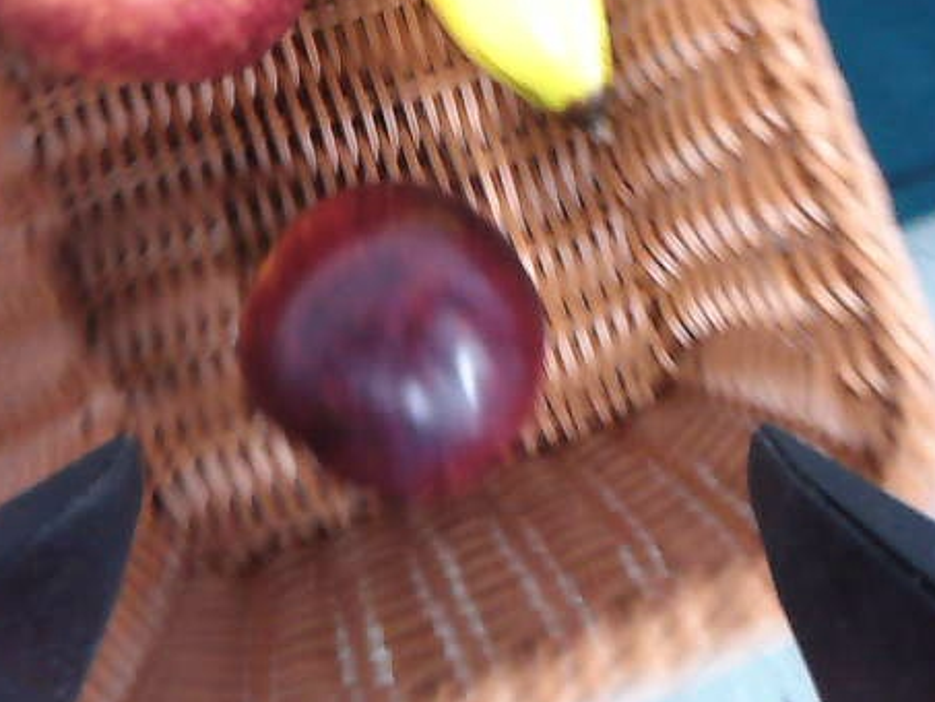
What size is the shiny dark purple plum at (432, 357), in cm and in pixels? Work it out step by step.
Actual size ≈ 5.7 cm
Edges: (267, 258), (527, 414)
Size in pixels = sqrt((527 - 267)^2 + (414 - 258)^2) = 303 px
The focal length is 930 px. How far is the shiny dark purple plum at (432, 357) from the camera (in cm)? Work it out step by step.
Depth = focal length * actual size / size in pixels = 930 * 5.7 / 303 = 17.5 cm
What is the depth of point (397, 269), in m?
0.165
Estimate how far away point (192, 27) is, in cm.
17.2
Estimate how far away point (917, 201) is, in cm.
25.1
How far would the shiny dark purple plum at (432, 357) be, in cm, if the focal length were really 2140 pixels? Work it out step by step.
Depth = focal length * actual size / size in pixels = 2140 * 5.7 / 303 = 40.3 cm
